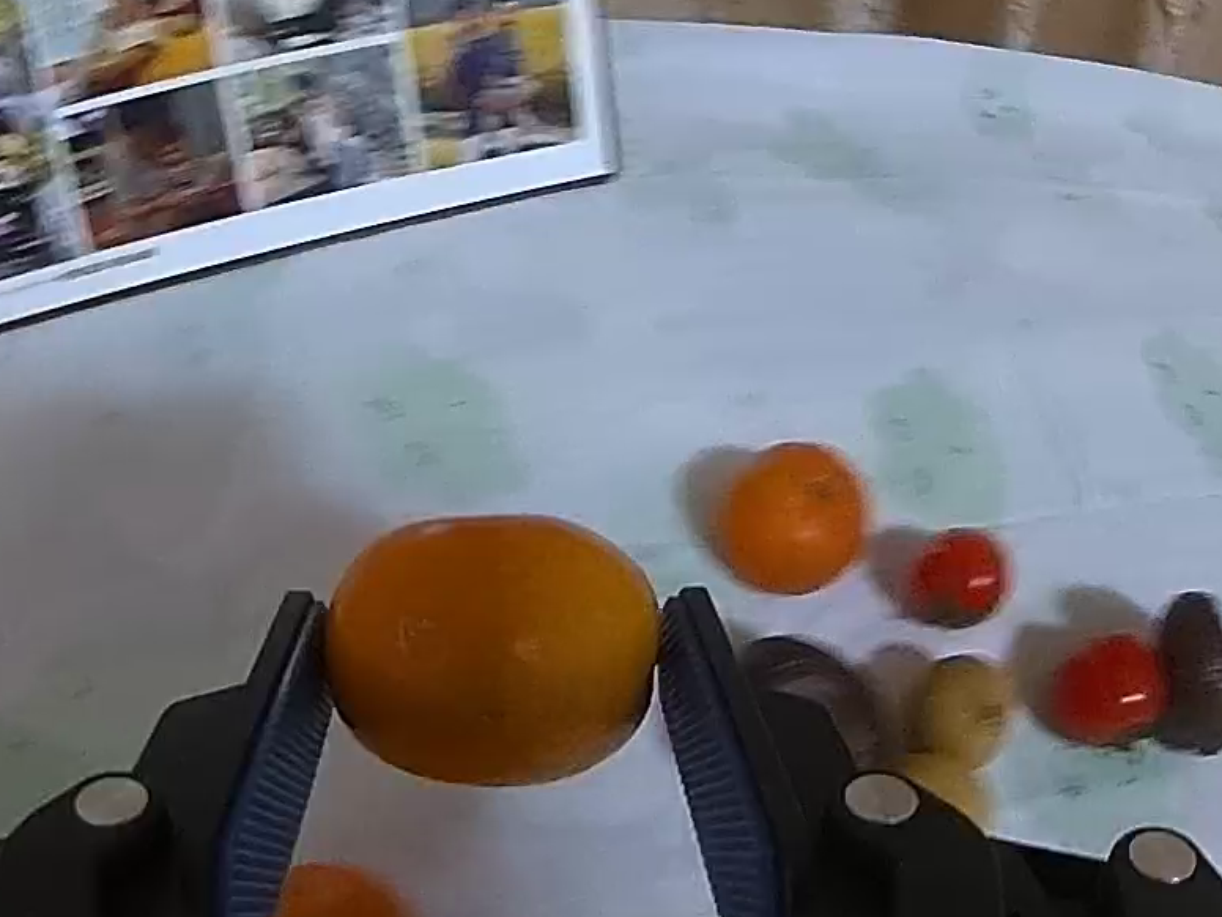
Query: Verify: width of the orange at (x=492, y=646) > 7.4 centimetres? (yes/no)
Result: no
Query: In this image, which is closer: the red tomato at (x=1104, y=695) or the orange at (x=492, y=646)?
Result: the orange
